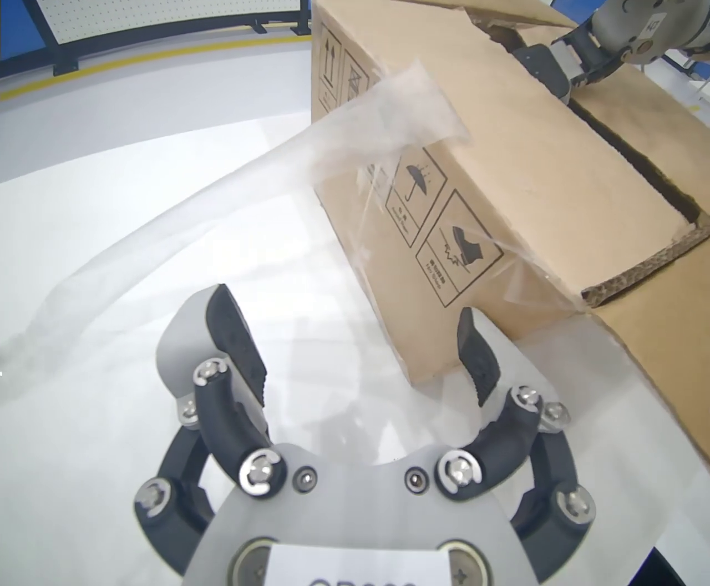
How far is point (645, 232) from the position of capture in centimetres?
9.7

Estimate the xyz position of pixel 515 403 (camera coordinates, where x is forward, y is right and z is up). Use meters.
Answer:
(0.073, 0.043, -0.031)

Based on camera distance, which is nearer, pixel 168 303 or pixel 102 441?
pixel 102 441

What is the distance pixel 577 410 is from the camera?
22.8 centimetres

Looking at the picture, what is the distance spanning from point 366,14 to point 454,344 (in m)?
0.200

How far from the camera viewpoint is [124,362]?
0.195 m

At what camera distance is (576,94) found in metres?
0.198

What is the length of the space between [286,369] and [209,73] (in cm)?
188.1

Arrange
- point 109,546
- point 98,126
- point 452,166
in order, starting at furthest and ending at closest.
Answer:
point 98,126, point 109,546, point 452,166

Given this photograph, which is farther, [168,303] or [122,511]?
[168,303]

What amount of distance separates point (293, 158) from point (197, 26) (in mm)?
2276

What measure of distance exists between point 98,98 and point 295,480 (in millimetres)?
1965

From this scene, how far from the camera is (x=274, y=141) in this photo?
1.051ft

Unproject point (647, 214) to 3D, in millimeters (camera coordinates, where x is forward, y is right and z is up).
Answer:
(103, 122, 34)

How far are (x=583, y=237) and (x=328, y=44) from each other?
0.182 m

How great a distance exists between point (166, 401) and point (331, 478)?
7.55 inches

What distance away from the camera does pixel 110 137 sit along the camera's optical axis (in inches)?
42.06

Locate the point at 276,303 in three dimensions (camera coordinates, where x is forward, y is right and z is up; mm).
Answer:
(234, -74, -9)

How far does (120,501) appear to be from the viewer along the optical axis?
159mm

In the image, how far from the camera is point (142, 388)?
190 mm

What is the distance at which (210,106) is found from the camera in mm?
1246

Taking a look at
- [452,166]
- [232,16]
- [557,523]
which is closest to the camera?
[557,523]

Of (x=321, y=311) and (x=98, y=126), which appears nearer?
(x=321, y=311)
